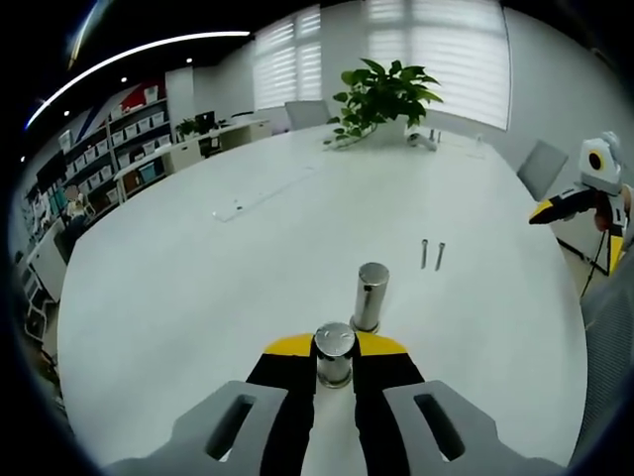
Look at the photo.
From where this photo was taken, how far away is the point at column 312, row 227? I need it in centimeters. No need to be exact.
Depth: 29 cm.
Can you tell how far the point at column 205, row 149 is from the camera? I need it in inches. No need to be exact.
Close to 113 in.
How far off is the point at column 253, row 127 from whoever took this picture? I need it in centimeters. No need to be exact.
The camera is 251 cm from the point at column 253, row 127.
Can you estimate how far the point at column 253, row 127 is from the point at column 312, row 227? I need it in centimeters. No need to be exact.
Close to 295 cm.
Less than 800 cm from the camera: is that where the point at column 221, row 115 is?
Yes.
